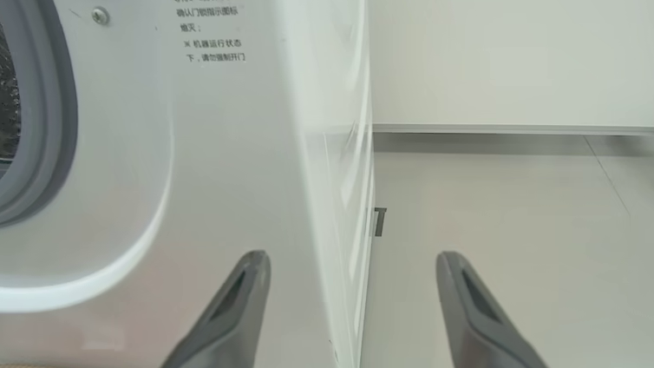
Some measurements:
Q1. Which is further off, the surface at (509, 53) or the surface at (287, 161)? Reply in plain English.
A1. The surface at (509, 53).

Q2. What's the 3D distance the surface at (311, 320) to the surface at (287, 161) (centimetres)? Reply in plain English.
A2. Around 14.2cm, point to point.

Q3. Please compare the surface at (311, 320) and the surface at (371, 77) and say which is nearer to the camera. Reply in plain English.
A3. The closer one is the surface at (311, 320).

